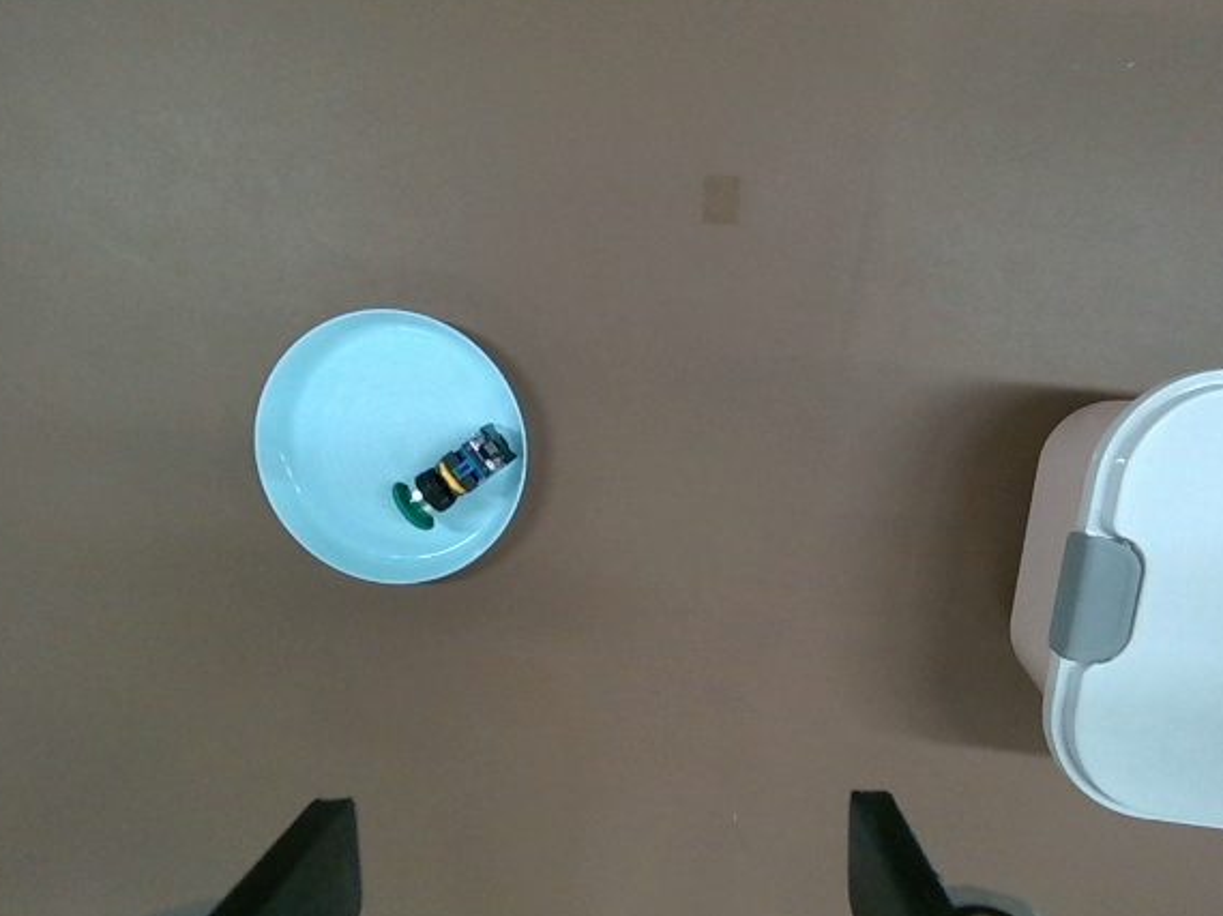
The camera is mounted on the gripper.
depth to the pale blue round plate at (x=380, y=389): 564 millimetres
the pale blue round plate at (x=380, y=389) span across: 182 millimetres
